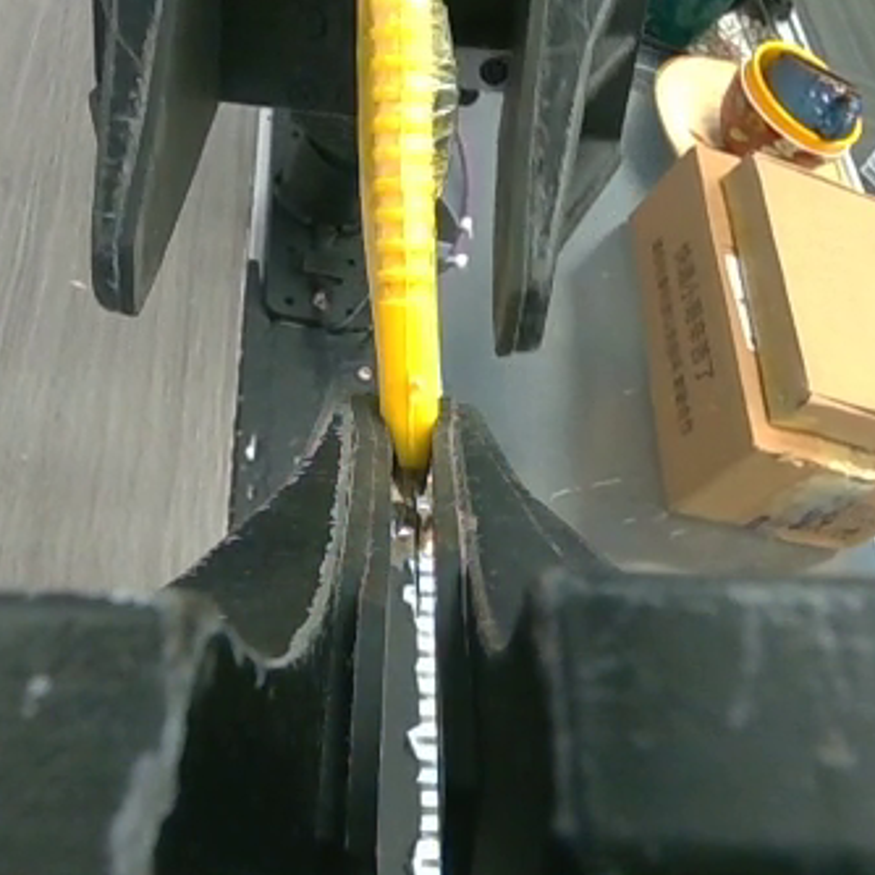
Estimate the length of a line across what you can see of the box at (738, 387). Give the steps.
Physical span ≈ 28.0 cm
Endpoints: (631, 219), (839, 546)
Apparent span = √((839 − 631)² + (546 − 219)²) = 388 px
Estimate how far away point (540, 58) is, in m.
0.15
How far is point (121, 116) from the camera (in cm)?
14.5
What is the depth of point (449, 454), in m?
0.12
